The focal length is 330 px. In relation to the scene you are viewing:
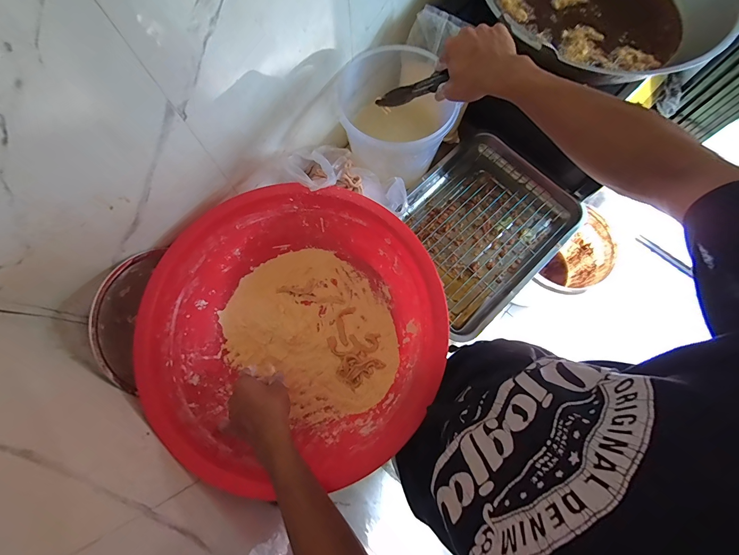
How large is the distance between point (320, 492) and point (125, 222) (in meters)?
0.43

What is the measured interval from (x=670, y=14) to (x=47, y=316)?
3.711 feet

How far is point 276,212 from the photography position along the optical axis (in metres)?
0.57

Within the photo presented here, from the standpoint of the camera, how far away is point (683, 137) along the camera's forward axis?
1.035ft

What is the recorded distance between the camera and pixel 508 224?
68.9 centimetres

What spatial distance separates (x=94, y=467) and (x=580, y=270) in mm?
1363

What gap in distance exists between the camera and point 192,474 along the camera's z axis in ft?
1.42

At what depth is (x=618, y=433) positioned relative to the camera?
0.713ft

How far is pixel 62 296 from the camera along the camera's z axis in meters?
0.46

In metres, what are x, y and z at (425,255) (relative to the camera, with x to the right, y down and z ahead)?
(0.085, -0.033, 0.503)

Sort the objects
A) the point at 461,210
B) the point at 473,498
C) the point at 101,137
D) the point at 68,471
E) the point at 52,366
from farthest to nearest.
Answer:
the point at 461,210 > the point at 52,366 > the point at 101,137 > the point at 68,471 > the point at 473,498

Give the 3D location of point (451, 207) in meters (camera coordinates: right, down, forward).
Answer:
(0.174, -0.146, 0.703)

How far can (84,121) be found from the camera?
339mm

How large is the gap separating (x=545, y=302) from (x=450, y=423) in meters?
1.05

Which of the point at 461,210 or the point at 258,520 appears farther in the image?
the point at 461,210

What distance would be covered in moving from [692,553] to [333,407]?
0.47 meters

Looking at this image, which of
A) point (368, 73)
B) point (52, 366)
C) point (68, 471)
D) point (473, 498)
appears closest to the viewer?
point (473, 498)

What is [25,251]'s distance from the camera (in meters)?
0.38

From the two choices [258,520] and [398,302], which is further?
[398,302]

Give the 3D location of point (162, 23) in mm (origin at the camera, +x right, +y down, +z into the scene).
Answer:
(-207, -254, 334)

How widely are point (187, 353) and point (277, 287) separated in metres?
0.19

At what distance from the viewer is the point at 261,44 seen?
437mm

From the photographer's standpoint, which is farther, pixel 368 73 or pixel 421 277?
pixel 368 73
